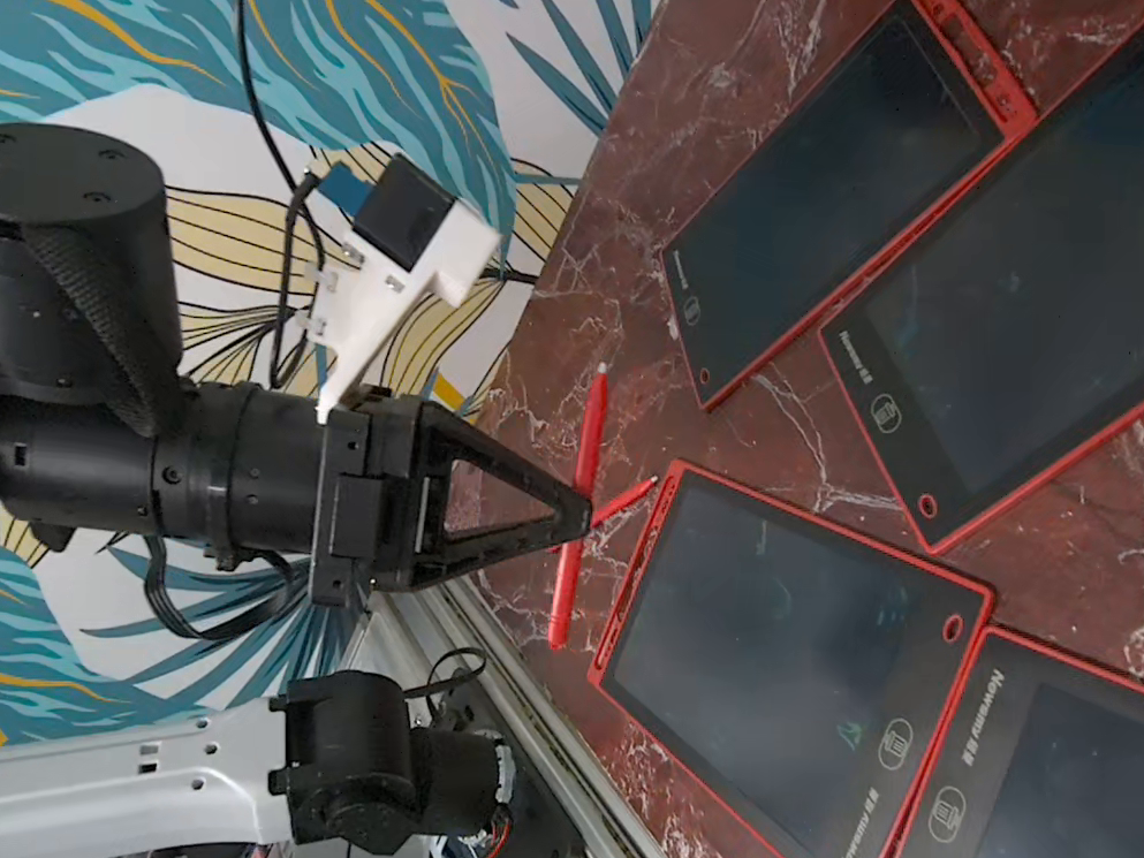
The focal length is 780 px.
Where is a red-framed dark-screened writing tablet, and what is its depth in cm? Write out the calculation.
Location: (782, 652)
Edge pixels: (719, 799), (835, 526)
Apparent size = √((835 − 719)² + (799 − 526)²) = 297 px
Physical size ≈ 14.2 cm
Distance from the camera = focal length × physical size ÷ apparent size = 780 × 14.2 ÷ 297 = 37.3 cm
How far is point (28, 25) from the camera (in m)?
0.51
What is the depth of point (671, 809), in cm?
42.4
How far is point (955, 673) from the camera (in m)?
0.32
